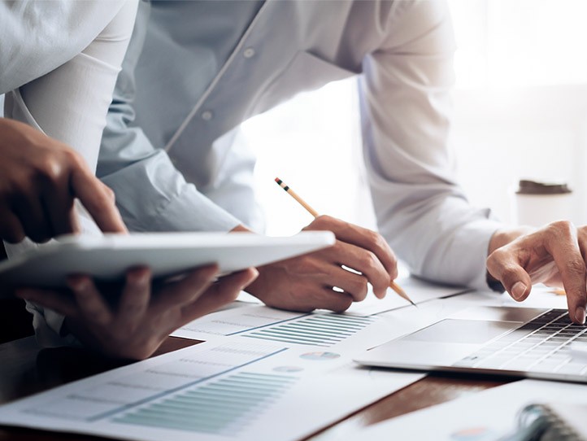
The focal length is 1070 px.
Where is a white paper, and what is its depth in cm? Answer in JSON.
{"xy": [454, 421], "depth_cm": 57.0}
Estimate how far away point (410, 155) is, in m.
1.166
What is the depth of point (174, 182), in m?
0.997
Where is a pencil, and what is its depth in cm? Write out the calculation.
Location: (316, 214)
Edge pixels: (276, 178), (415, 305)
Size in the image = sqrt((415 - 276)**2 + (305 - 178)**2) = 188 px
Real size ~ 16.1 cm
Distance = focal length * real size / size in the image = 1070 * 16.1 / 188 = 91.6 cm
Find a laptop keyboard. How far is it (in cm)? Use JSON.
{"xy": [554, 344], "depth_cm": 70.8}
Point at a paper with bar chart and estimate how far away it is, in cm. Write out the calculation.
Location: (316, 320)
Edge pixels: (175, 335), (460, 291)
Size in the image = sqrt((460 - 175)**2 + (335 - 291)**2) = 288 px
Real size ~ 22.0 cm
Distance = focal length * real size / size in the image = 1070 * 22.0 / 288 = 81.7 cm
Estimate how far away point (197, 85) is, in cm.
113.0
